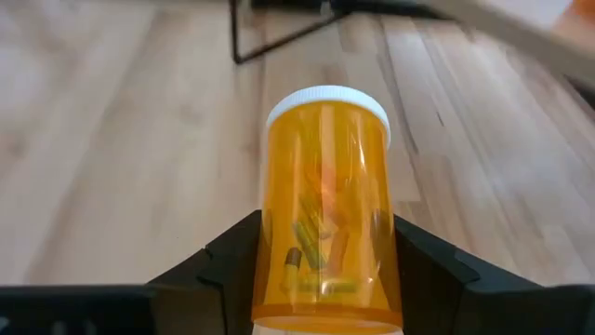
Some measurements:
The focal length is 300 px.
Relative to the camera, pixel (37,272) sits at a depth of 0.187 m.
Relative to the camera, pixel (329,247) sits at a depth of 0.072 m.
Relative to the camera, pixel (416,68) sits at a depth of 0.363 m.
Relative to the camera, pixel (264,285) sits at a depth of 0.075 m.
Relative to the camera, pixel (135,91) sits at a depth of 0.289 m.
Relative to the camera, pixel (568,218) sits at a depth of 0.257 m.
